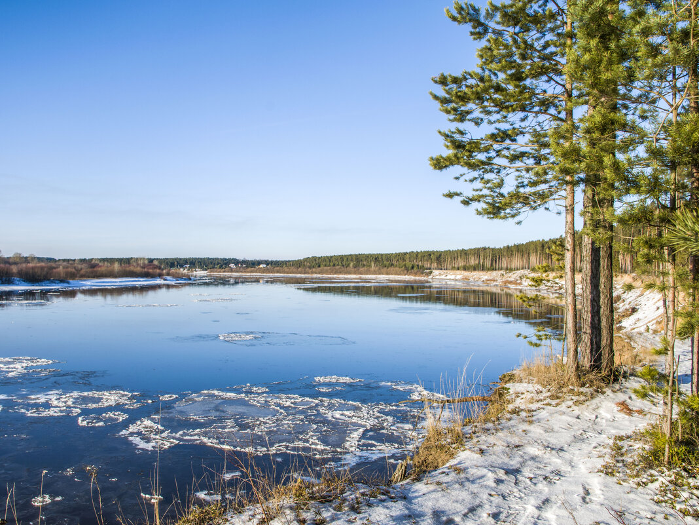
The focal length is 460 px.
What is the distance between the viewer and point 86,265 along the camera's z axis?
7684 centimetres

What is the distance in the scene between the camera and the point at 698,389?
191 inches

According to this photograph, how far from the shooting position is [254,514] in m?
4.33

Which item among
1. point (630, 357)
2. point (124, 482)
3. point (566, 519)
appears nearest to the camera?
point (566, 519)

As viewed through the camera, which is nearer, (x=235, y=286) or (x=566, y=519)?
(x=566, y=519)

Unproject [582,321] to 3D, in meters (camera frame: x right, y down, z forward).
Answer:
(4.33, 1.10, 8.63)

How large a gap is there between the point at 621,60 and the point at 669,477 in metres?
4.42

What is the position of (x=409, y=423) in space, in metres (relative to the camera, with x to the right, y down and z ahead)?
(1.01, 2.74, 7.80)

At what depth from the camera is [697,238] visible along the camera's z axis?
12.7 feet

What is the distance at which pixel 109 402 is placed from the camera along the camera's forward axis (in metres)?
8.92

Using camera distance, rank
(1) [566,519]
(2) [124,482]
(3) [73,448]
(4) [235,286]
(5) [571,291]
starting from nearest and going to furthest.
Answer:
(1) [566,519] < (2) [124,482] < (3) [73,448] < (5) [571,291] < (4) [235,286]

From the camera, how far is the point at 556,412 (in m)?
7.24

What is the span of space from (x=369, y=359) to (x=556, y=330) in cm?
903

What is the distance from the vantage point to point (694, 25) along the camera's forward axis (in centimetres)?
461

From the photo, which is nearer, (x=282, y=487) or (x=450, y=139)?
(x=282, y=487)

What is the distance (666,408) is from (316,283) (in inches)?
2660

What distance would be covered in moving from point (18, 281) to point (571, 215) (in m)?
61.7

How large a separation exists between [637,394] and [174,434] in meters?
6.45

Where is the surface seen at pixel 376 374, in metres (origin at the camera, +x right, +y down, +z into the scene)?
(0.66, 2.83, 11.54)

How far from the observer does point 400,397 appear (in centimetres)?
945

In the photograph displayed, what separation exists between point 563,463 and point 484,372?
21.9 ft

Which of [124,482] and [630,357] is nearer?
[124,482]

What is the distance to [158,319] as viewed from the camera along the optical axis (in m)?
22.7
